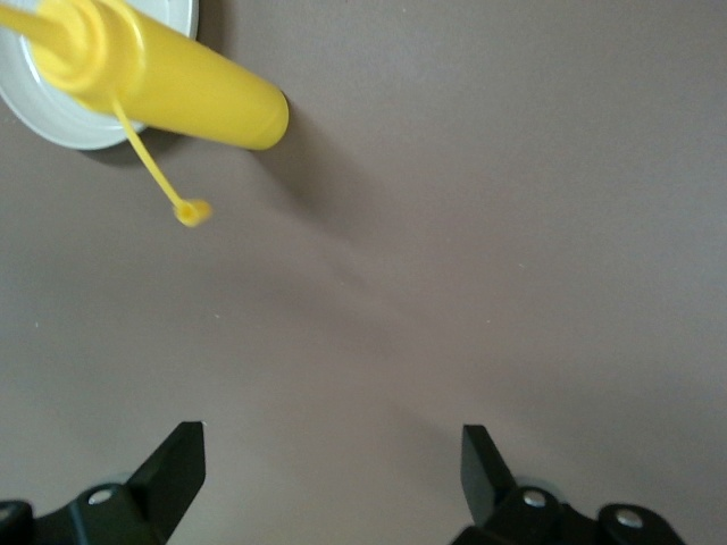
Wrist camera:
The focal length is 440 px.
Is the separation between the yellow squeeze bottle and the tool tip below 100 millimetres? Yes or no?
no
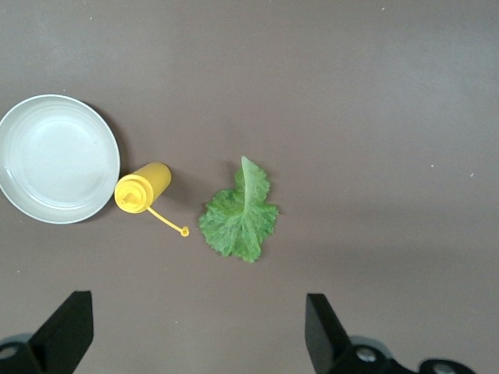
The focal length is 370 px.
Is the separation between the green lettuce leaf and the tool tip below 900 millimetres? Yes or no?
yes
